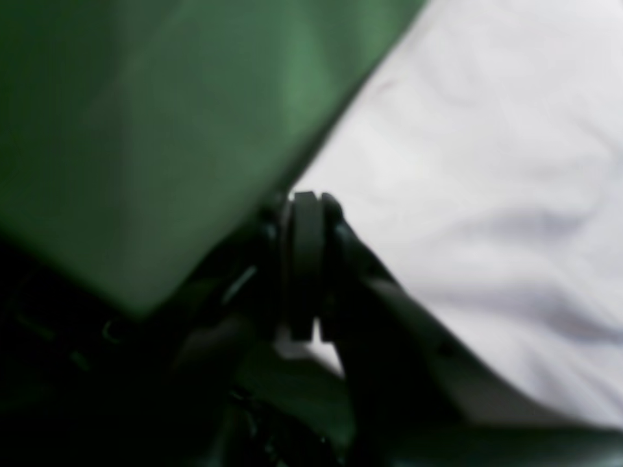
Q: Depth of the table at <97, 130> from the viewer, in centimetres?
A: 17.3
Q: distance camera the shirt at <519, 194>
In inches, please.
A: 9.9
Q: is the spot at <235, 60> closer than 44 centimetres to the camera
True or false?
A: true
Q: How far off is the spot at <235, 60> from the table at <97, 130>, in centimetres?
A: 8.5
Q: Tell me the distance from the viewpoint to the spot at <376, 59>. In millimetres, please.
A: 231
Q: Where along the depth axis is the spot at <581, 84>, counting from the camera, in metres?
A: 0.288
